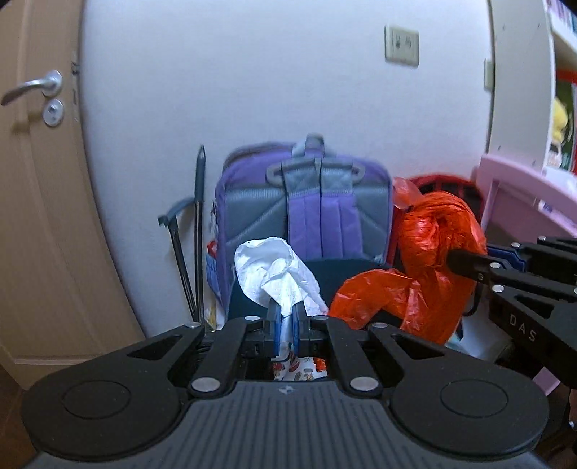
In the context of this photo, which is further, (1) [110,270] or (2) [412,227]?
(1) [110,270]

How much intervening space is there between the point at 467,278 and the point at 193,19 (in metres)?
0.609

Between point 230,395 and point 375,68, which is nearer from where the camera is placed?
point 230,395

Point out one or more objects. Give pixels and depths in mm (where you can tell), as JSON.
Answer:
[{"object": "wooden door", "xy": [32, 180]}, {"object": "crumpled white tissue", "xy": [275, 276], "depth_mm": 149}]

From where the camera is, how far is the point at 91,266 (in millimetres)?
516

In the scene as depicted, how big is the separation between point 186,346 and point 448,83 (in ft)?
2.287

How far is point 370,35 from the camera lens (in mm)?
424

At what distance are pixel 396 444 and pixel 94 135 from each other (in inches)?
27.17

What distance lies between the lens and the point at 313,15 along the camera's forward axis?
402mm

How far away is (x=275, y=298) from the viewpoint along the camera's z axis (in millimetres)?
140

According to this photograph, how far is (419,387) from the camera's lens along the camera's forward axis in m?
0.053

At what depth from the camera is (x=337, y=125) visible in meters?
0.524

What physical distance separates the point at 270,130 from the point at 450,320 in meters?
0.480

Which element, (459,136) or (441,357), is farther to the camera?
(459,136)

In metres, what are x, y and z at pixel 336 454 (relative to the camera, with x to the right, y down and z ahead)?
(0.009, 0.039, 0.037)

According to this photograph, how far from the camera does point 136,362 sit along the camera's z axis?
62mm

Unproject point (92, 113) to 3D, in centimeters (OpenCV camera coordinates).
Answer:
(-43.7, -28.3, 44.4)

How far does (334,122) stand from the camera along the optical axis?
0.521 metres
